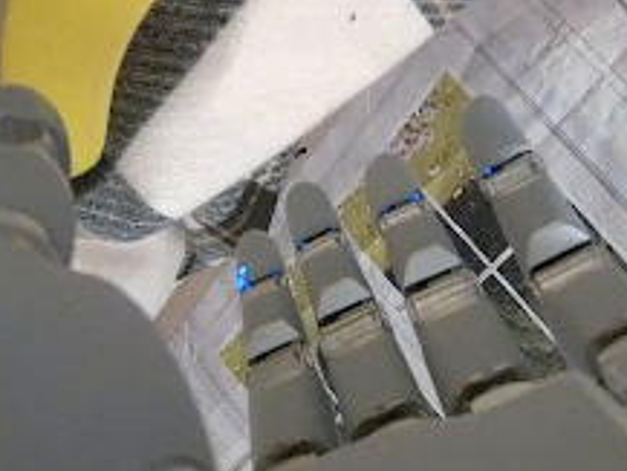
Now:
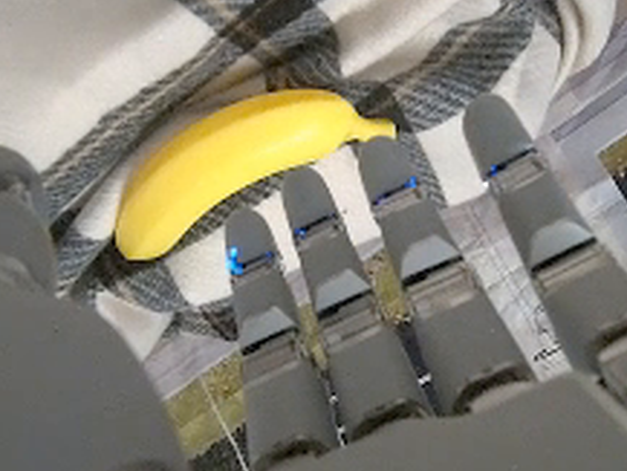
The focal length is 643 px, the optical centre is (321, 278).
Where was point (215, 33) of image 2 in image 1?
out of view
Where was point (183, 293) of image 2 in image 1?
[153, 206]
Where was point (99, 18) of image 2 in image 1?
out of view
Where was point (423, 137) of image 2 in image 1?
out of view
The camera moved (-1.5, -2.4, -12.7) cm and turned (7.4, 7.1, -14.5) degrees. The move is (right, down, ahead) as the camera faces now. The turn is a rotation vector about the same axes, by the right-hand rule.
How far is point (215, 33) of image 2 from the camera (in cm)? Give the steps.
Match in image 1: out of view, so can't triangulate
Estimated depth ≈ 27.6 cm
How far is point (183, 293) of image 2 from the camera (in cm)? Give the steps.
Match in image 1: (153, 206)
Lens distortion: small, but non-square pixels can throw off triangulation
Estimated depth ≈ 38.3 cm
